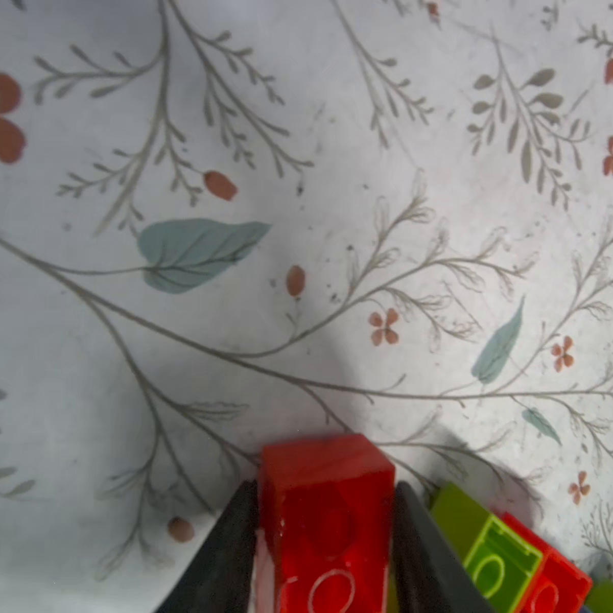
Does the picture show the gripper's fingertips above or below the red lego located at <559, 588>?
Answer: above
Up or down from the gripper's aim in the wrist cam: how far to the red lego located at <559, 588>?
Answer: down by 5.5 cm
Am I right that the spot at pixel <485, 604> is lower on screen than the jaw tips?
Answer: yes
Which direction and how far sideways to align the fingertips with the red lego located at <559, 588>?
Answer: right by 8.6 cm
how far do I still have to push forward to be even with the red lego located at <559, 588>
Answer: approx. 0.6 cm
